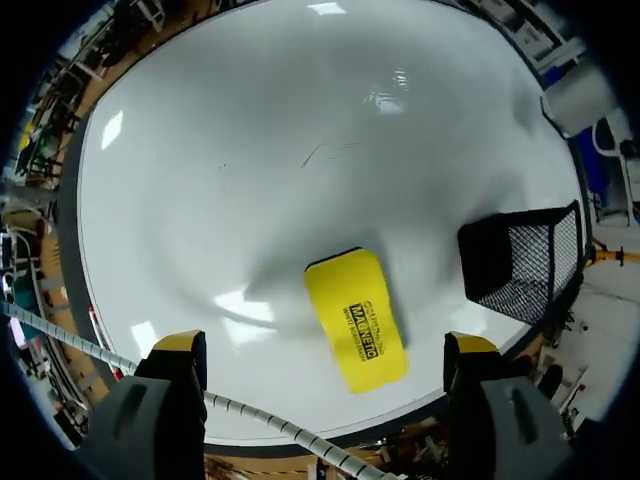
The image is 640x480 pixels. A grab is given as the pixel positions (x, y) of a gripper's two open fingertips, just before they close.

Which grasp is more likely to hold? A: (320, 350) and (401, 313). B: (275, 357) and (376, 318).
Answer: A

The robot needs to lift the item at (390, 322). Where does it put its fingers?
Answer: [[314, 337], [399, 305]]

